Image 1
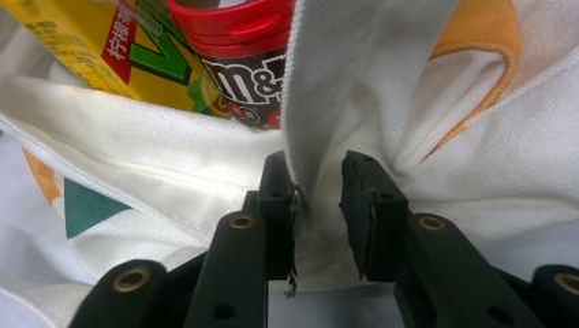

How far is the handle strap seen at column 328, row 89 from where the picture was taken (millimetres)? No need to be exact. Roughly 73 mm
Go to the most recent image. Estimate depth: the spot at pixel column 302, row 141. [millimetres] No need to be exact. Roughly 78 mm
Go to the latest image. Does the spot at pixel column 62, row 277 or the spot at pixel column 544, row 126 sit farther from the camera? The spot at pixel column 62, row 277
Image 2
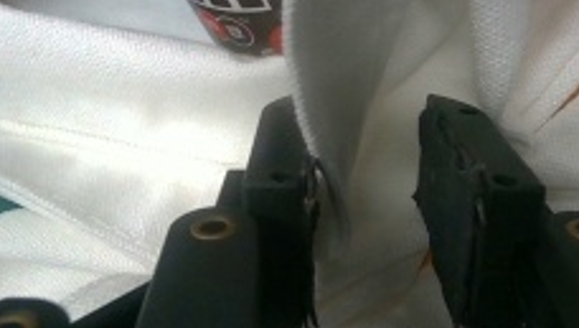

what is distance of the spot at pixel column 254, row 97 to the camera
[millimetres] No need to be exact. Roughly 113 mm
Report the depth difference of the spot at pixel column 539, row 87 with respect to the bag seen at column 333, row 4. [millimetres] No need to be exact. Roughly 34 mm
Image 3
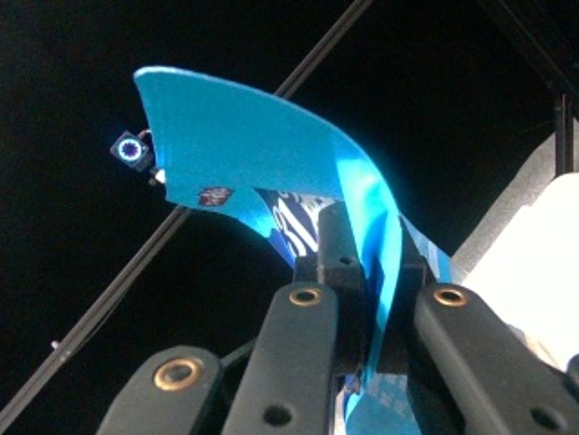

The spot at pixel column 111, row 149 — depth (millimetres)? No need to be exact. Roughly 1068 mm
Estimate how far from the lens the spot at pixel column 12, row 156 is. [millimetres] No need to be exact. Roughly 1035 mm
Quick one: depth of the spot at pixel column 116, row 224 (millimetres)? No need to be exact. Roughly 1105 mm
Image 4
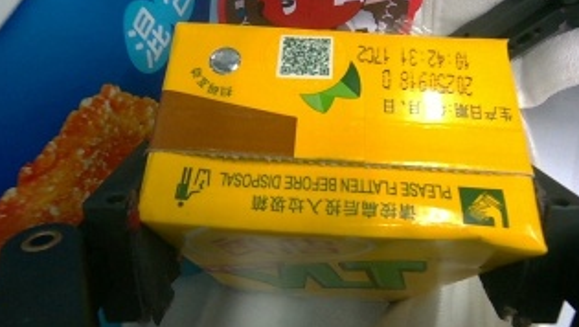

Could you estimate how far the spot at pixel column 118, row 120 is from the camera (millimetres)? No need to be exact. Roughly 92 mm
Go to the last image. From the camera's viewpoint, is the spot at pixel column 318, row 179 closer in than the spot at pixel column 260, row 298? Yes
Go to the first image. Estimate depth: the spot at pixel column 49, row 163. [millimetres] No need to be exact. Roughly 121 mm
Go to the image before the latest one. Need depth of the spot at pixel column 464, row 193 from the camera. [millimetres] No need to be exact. Roughly 1376 mm
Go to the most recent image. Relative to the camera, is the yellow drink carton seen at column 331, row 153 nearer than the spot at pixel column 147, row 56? Yes
